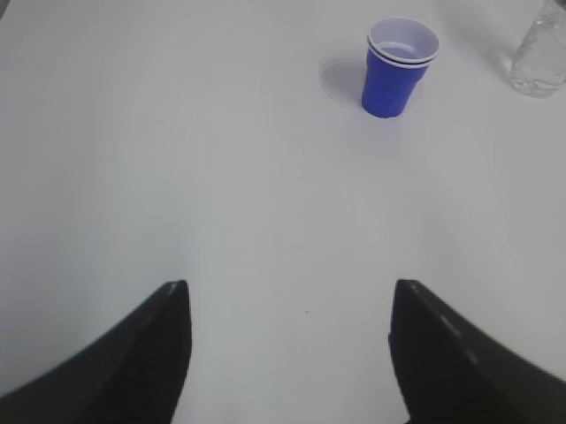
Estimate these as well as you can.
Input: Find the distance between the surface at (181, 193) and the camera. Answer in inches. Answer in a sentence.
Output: The surface at (181, 193) appears at a camera distance of 16.5 inches.
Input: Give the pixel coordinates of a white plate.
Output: The camera can't see the white plate from here.
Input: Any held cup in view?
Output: Nope.
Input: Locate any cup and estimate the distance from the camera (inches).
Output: (396, 68), 17.4 inches
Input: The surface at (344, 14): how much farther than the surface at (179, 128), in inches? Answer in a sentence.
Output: The difference in camera distance, the surface at (344, 14) minus the surface at (179, 128), is 5.9 inches.
